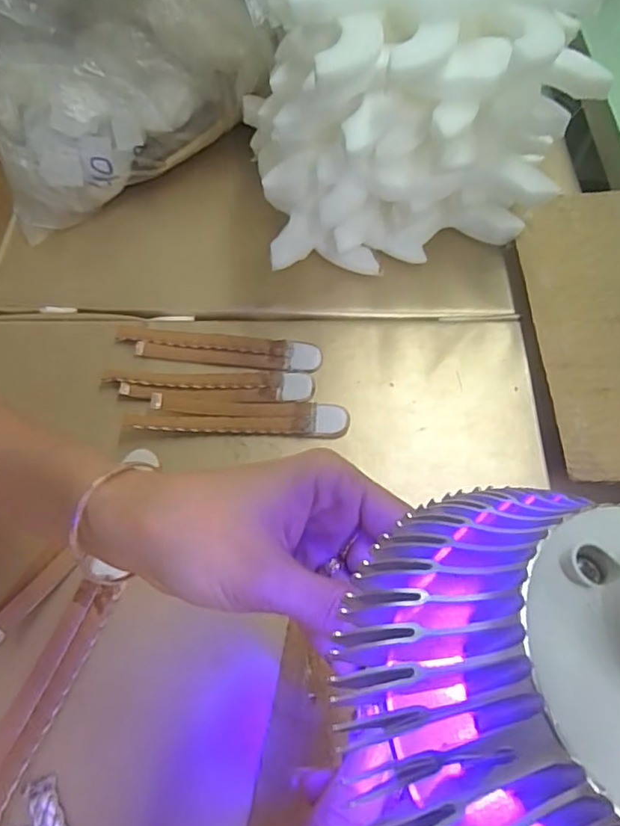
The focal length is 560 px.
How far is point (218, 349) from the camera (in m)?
0.43
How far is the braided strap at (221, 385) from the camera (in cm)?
41.5
